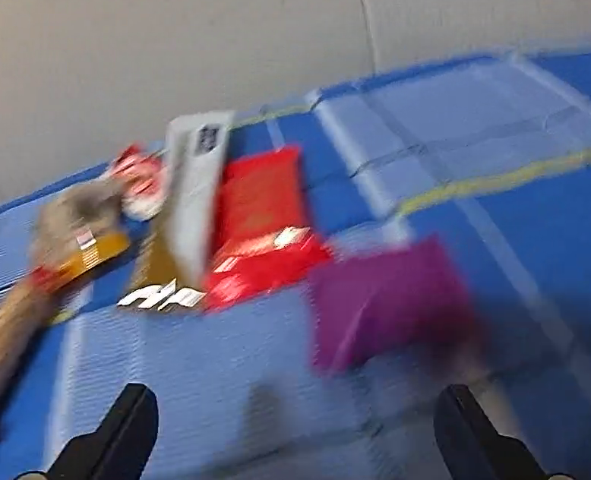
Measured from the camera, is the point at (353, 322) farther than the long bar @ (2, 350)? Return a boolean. False
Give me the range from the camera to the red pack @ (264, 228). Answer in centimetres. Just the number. 22.4
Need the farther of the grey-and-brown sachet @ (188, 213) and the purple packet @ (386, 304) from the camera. grey-and-brown sachet
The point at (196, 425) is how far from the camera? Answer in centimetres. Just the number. 16.5
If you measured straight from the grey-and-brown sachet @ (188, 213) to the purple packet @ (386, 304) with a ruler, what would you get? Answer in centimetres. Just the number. 12.9
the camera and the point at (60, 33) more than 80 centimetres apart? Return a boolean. False
